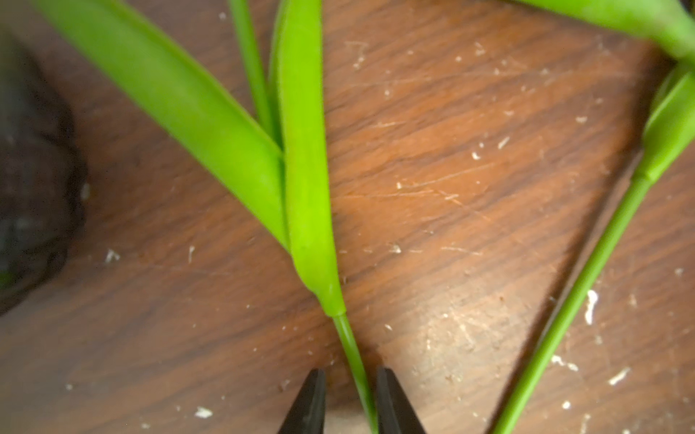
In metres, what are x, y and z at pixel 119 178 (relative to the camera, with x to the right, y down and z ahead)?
(-0.080, -0.019, 0.085)

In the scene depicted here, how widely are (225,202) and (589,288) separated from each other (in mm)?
137

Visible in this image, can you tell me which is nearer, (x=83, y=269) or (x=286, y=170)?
(x=286, y=170)

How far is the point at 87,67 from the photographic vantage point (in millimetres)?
81

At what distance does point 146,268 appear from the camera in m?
0.088

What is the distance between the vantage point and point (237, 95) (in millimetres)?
84

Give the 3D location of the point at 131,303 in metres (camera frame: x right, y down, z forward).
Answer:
(-0.079, 0.023, 0.089)

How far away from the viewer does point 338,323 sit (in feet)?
0.293

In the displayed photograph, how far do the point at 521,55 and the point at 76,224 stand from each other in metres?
0.165

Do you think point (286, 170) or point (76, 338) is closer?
point (286, 170)

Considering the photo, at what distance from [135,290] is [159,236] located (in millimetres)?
21

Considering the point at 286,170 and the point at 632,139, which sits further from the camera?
the point at 632,139

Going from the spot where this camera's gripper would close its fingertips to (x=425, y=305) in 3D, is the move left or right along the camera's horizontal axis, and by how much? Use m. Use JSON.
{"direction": "right", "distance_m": 0.029}

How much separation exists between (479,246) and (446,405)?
61 millimetres

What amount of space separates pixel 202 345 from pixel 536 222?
0.437ft

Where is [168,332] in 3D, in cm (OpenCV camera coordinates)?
(-6.7, 3.4, 9.1)

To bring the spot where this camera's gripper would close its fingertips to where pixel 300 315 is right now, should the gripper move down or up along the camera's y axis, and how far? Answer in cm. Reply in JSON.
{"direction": "up", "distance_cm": 2.2}

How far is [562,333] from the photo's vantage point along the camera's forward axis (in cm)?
9.3

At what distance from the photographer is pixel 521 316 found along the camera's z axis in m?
0.095

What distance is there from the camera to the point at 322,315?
9.2 centimetres

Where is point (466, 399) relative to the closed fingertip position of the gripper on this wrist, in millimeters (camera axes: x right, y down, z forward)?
(47, 11, 3)

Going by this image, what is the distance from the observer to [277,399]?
0.311 feet

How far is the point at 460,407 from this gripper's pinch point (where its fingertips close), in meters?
0.048

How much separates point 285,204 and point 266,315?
0.143ft

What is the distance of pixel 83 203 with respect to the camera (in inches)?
3.36
